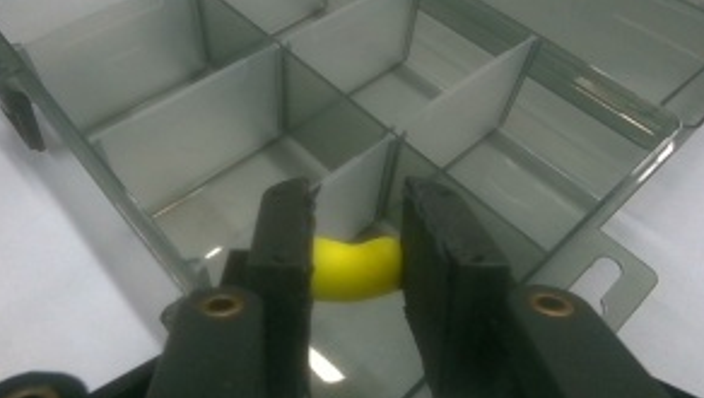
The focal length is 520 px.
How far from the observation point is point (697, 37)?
24.1cm

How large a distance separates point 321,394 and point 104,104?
0.409 feet

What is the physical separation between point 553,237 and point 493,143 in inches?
1.58

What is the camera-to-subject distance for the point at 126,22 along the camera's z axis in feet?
0.550

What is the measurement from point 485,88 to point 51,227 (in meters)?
0.145

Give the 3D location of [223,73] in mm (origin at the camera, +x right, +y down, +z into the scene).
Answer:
(-37, -36, 146)

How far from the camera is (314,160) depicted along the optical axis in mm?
183

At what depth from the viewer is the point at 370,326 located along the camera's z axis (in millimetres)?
152

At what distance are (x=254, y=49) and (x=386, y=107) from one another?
2.24 inches

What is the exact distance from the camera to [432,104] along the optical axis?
5.70 inches

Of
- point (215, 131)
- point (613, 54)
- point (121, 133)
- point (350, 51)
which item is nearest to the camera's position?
point (121, 133)

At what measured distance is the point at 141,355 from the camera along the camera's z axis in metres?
0.143

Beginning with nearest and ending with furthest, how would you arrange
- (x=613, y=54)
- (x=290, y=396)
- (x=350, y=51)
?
1. (x=290, y=396)
2. (x=350, y=51)
3. (x=613, y=54)

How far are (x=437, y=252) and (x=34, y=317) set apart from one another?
128 mm

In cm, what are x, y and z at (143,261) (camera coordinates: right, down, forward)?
(-6.5, 2.0, 15.9)

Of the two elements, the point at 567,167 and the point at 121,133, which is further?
the point at 567,167

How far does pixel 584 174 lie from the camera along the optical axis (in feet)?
0.620

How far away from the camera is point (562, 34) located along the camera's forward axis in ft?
0.774

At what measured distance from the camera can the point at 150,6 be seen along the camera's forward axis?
0.559ft

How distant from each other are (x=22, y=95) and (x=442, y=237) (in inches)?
5.71

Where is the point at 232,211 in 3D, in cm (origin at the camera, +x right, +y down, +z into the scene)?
(-3.9, 0.4, 17.0)

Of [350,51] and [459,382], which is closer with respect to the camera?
[459,382]
